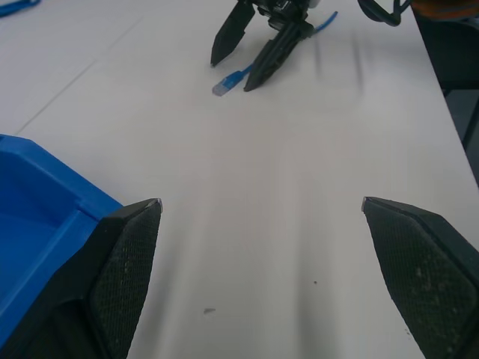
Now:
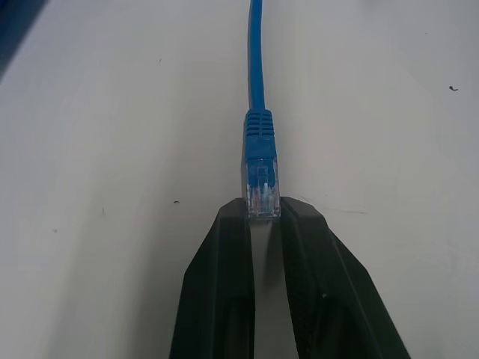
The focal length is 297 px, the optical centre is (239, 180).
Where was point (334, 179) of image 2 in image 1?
out of view
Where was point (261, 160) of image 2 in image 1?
moved
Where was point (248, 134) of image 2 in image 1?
moved
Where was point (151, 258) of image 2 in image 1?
out of view
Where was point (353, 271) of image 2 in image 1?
on the gripper
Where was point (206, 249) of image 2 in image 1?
on the gripper
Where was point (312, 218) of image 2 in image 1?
on the gripper
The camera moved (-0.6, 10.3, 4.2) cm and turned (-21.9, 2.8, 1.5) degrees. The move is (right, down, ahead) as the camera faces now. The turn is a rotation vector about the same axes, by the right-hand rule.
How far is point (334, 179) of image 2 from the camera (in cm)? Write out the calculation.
Same point in image 1: out of view, so can't triangulate
Estimated depth ≈ 10.6 cm
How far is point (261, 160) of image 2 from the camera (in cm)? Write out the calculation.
Same point in image 1: it moved, so can't triangulate
Estimated depth ≈ 10.0 cm
